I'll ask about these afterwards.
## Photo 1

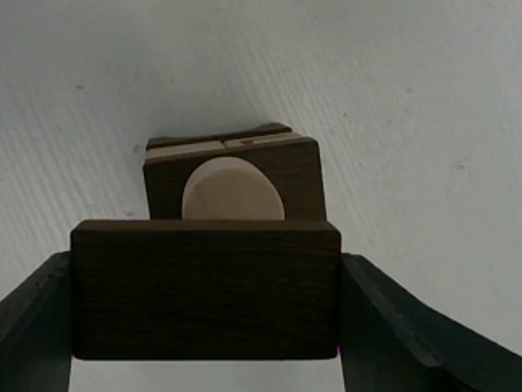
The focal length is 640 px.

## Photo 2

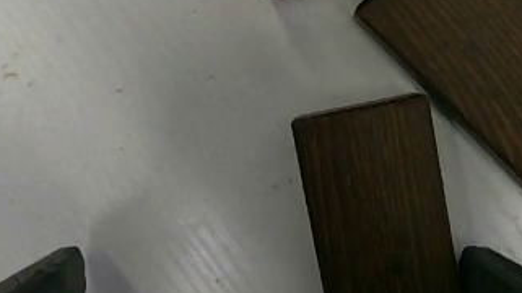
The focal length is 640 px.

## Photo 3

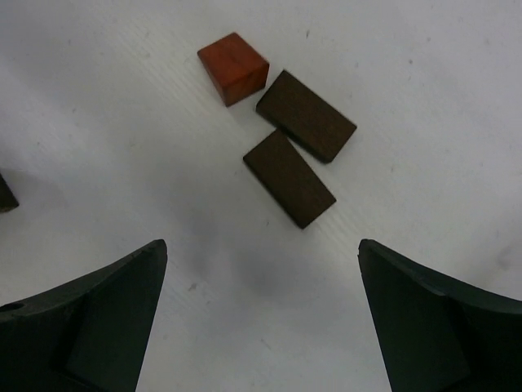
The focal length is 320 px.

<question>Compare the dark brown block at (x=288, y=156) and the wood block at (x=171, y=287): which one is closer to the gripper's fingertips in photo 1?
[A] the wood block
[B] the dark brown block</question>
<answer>[A] the wood block</answer>
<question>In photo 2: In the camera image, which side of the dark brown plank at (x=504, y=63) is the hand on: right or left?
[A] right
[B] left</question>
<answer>[B] left</answer>
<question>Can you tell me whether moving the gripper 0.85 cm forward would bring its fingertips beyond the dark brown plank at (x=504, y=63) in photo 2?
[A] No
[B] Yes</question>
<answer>[A] No</answer>
